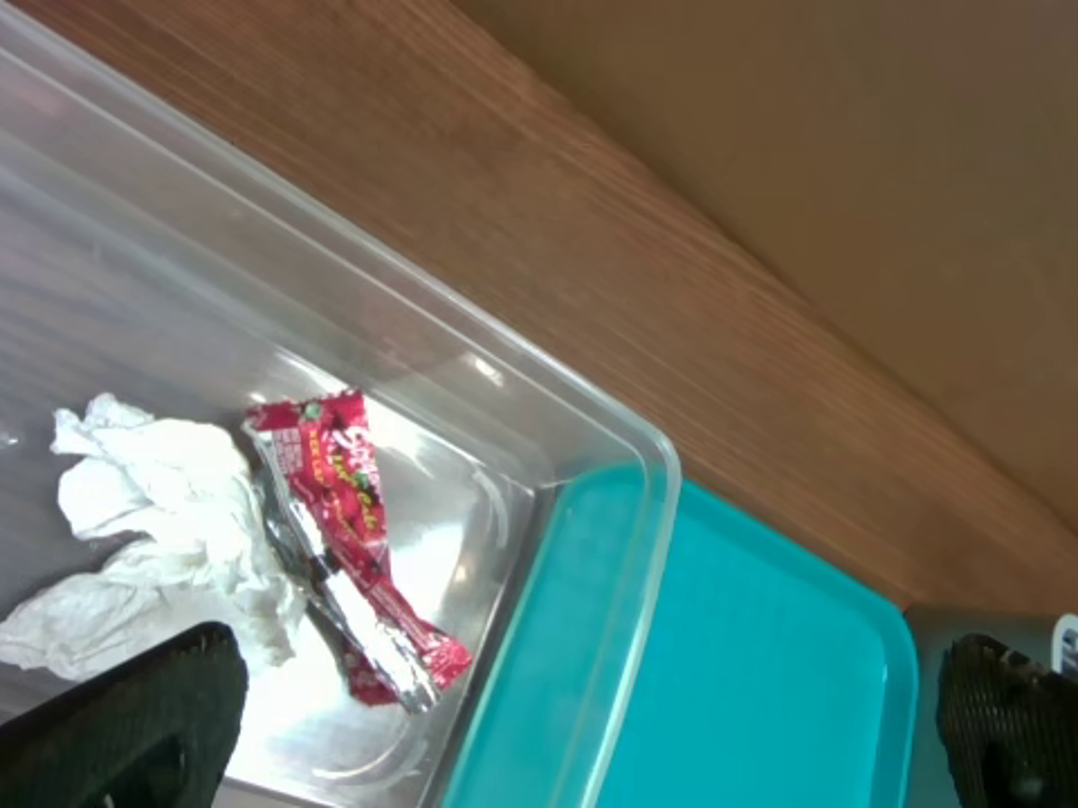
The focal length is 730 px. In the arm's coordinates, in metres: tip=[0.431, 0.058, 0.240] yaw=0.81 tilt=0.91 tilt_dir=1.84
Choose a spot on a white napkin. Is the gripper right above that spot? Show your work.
White napkin: at (156, 483)
Spot straight below the gripper: (258, 628)
Error right in the picture ≈ -0.043 m
Error up in the picture ≈ 0.051 m
Picture right, in the arm's axes = (cos(yaw), sin(yaw)) = (cos(0.81), sin(0.81)) = (0.689, 0.724)
Picture up, in the arm's axes = (-sin(yaw), cos(yaw)) = (-0.724, 0.689)
Move = error right * picture right + error up * picture up = -0.043 * (0.689, 0.724) + 0.051 * (-0.724, 0.689) = (-0.067, 0.004) m
Goal = tip + move = (0.431, 0.058) + (-0.067, 0.004) = (0.364, 0.062) m
Length of the move = sqrt((-0.067)^2 + 0.004^2) = 0.067 m
Lined up (within 0.02 m)? 0.067 >= 0.02, so no
